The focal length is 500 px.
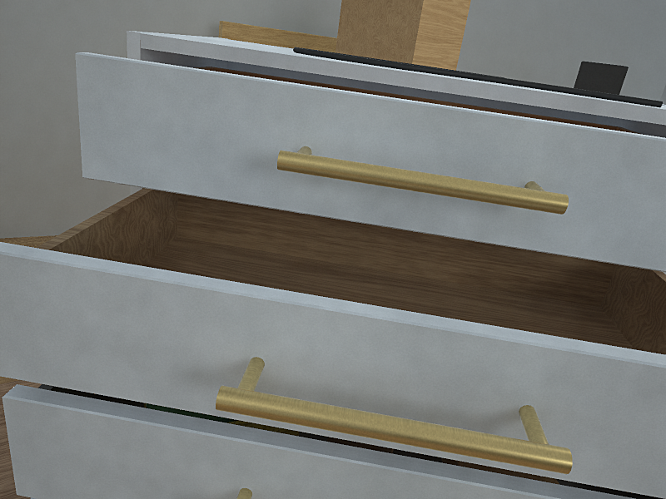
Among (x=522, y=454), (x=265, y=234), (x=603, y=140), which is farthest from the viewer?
(x=265, y=234)

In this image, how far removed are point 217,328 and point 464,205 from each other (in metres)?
0.163

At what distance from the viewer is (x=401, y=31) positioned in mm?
1831

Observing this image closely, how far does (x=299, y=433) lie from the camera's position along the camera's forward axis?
38.2 centimetres

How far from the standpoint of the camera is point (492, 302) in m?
0.444

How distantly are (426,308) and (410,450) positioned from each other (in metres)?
0.165

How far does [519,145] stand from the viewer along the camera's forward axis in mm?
290

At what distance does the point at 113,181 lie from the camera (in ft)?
1.071

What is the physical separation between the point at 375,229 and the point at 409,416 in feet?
0.752

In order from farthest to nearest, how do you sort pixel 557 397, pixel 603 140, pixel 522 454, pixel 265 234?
pixel 265 234 → pixel 603 140 → pixel 557 397 → pixel 522 454

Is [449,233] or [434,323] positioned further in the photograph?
[449,233]

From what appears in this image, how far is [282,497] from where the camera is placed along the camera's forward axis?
289 millimetres

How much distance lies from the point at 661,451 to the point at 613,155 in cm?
15.9

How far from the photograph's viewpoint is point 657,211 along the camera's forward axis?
0.296m

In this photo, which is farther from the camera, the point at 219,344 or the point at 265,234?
the point at 265,234

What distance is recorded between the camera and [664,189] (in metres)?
0.291

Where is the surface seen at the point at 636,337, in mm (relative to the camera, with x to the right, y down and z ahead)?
(242, 70, 399)

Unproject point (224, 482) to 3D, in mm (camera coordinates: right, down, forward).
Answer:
(-63, 135, 290)

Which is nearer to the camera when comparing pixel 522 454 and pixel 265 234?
pixel 522 454

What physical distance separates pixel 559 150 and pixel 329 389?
0.617 ft

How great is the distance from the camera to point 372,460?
0.276m

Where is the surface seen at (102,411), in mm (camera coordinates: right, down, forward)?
(-130, 92, 283)

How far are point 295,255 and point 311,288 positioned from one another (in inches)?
2.56
